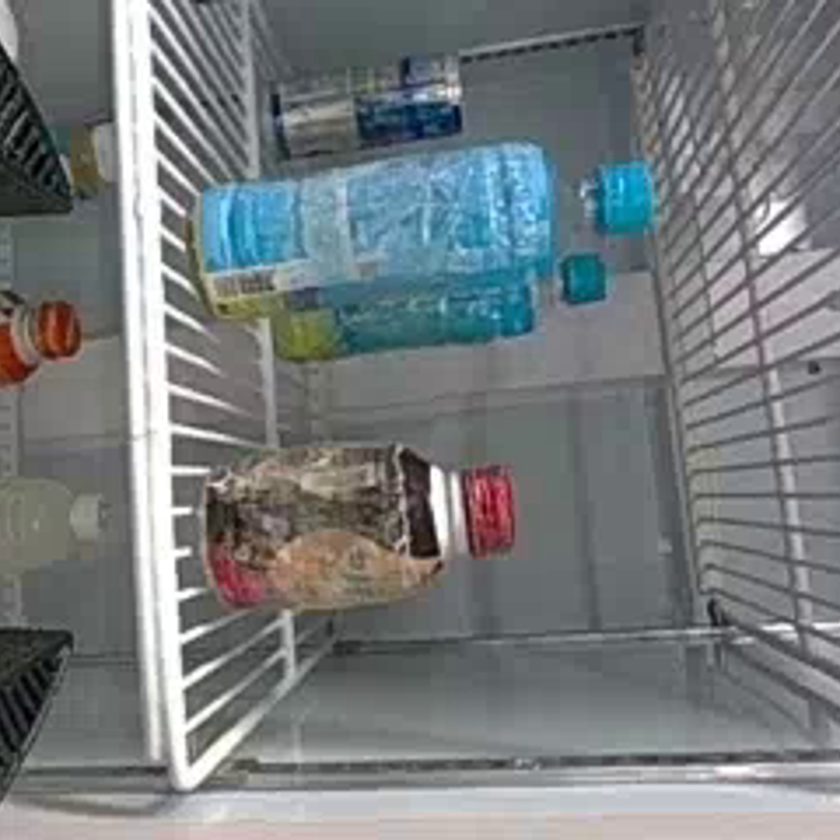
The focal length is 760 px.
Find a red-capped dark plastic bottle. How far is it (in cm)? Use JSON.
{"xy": [323, 526], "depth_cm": 30.6}
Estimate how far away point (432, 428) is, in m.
0.629
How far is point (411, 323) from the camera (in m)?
0.460
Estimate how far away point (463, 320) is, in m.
0.455
